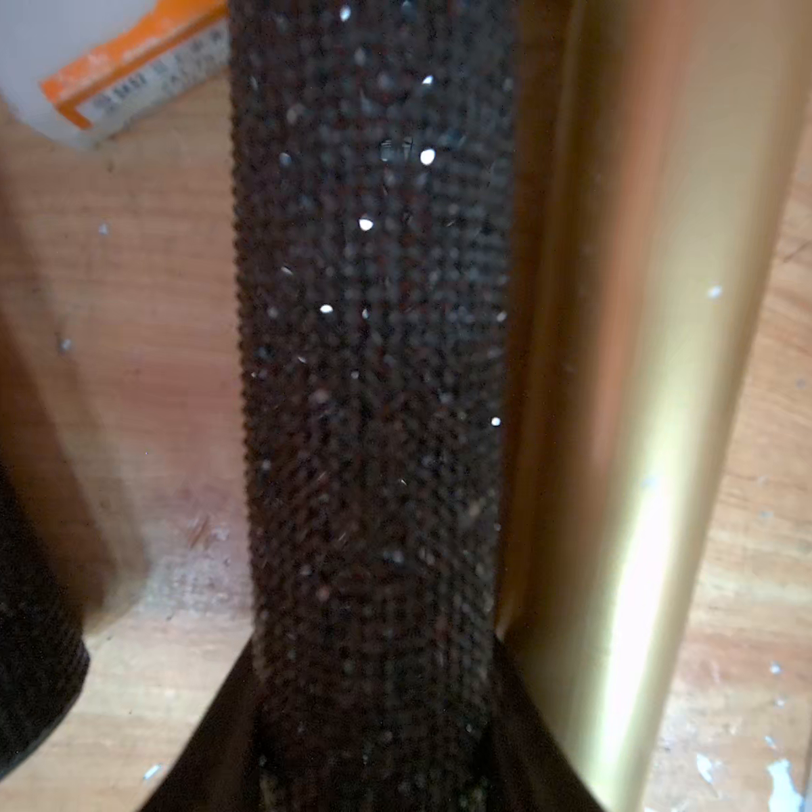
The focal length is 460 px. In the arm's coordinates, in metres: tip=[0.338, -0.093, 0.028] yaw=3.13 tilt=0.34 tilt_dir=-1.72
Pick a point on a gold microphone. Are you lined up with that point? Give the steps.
Gold microphone: at (647, 367)
Where the gripper would land: (364, 609)
Gap right in the image ~ 0.046 m
Gap up in the image ~ 0.057 m
Image right, in the arm's axes = (cos(yaw), sin(yaw)) = (cos(3.13), sin(3.13)) = (-1.000, 0.012)
Image up, in the arm's axes = (-sin(yaw), cos(yaw)) = (-0.012, -1.000)
Move = gap right * image right + gap up * image up = 0.046 * (-1.000, 0.012) + 0.057 * (-0.012, -1.000) = (-0.047, -0.056) m
Goal = tip + move = (0.338, -0.093) + (-0.047, -0.056) = (0.291, -0.149) m
Distance to move = sqrt((-0.047)**2 + (-0.056)**2) = 0.073 m
Lined up (within 0.02 m)? 0.073 >= 0.02, so no
